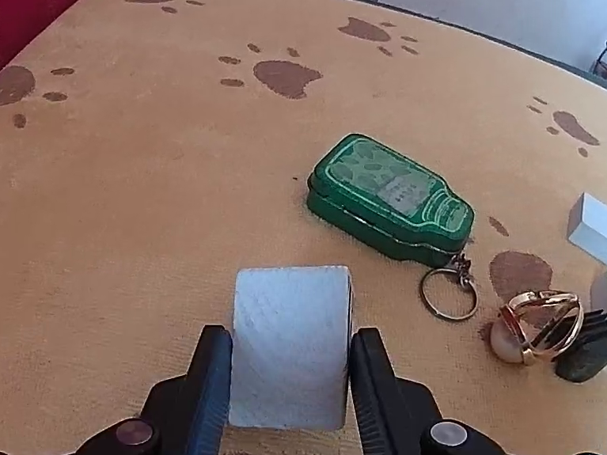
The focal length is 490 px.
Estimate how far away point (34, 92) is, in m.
0.22
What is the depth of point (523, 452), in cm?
13.7
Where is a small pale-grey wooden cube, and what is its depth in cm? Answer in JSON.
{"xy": [292, 346], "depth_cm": 11.6}
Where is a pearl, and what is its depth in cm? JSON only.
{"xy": [532, 327], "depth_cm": 15.4}
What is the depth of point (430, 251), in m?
0.18
